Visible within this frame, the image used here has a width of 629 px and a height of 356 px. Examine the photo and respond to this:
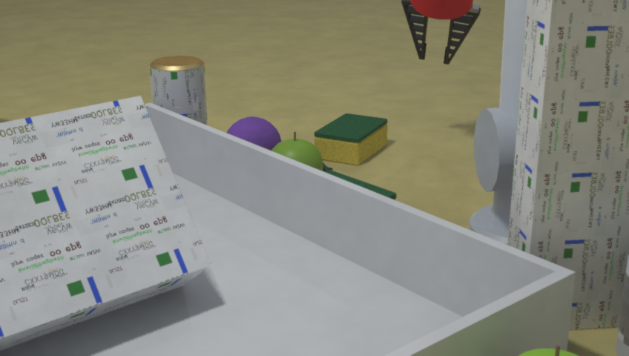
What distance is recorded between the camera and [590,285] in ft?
2.212

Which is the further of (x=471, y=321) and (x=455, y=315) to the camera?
(x=455, y=315)

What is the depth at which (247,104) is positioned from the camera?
131.8cm

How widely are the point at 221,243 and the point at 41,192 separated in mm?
221

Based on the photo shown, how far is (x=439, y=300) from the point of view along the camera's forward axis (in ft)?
2.358

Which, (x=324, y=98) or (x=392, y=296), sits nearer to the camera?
(x=392, y=296)

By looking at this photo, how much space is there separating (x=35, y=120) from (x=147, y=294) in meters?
0.167

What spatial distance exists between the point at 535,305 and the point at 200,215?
41.4 centimetres

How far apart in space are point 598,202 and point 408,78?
0.833 metres

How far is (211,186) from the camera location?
962 mm

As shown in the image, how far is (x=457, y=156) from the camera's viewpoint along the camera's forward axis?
1082mm

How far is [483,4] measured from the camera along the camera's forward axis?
86.03 inches

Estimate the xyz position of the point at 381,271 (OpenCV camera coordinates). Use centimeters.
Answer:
(6.0, 8.3, 76.8)

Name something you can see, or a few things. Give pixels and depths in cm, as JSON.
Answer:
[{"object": "sponge", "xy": [351, 138], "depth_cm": 104.3}]

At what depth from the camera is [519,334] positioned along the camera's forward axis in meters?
0.590

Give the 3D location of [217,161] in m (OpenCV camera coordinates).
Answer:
(-0.105, -0.018, 0.940)

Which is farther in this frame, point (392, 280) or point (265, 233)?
point (265, 233)

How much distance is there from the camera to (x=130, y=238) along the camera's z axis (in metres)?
0.680
